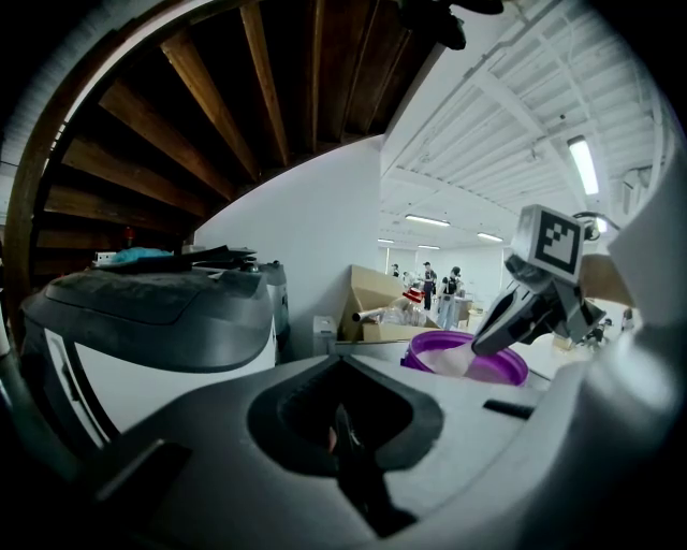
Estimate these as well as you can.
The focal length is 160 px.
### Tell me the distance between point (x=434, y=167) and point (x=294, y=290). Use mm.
2458 mm

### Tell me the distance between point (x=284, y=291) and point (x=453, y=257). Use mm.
6165 mm

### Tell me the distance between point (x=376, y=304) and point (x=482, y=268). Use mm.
5395 mm

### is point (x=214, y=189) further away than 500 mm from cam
yes

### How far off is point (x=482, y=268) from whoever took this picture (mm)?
4374 mm

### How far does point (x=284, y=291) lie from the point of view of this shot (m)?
1.028 m

